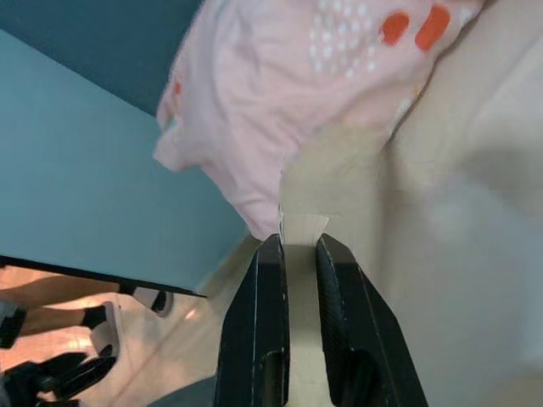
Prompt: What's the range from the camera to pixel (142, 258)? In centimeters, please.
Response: 89.9 cm

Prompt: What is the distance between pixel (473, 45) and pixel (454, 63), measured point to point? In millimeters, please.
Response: 21 mm

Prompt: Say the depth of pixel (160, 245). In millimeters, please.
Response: 901 mm

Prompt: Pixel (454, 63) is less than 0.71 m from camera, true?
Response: yes

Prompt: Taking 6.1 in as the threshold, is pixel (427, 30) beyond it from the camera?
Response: yes

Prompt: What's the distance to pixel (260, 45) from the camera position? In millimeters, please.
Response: 305 mm

